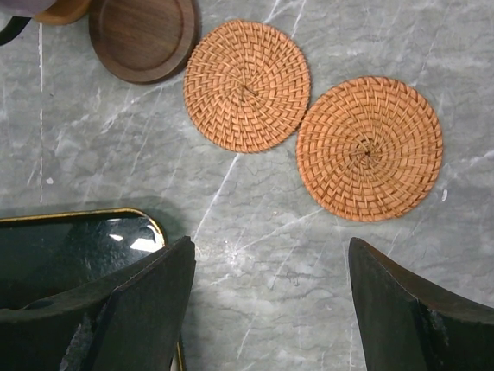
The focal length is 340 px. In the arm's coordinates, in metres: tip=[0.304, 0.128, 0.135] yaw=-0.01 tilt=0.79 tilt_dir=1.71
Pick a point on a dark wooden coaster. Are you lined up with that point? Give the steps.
Dark wooden coaster: pixel (142, 36)
Spot straight below the gripper: (301, 212)
Error right in the picture ~ -0.122 m
Error up in the picture ~ 0.138 m
Picture right, in the arm's axes = (cos(yaw), sin(yaw)) = (cos(-0.01), sin(-0.01)) = (1.000, -0.010)
Picture up, in the arm's axes = (-sin(yaw), cos(yaw)) = (0.010, 1.000)
Move = error right * picture right + error up * picture up = -0.122 * (1.000, -0.010) + 0.138 * (0.010, 1.000) = (-0.121, 0.139) m
New position = tip + move = (0.304, 0.128) + (-0.121, 0.139) = (0.183, 0.267) m
Length of the move = sqrt((-0.121)**2 + 0.139**2) = 0.184 m
Lined up (within 0.02 m)? 0.184 >= 0.02, so no
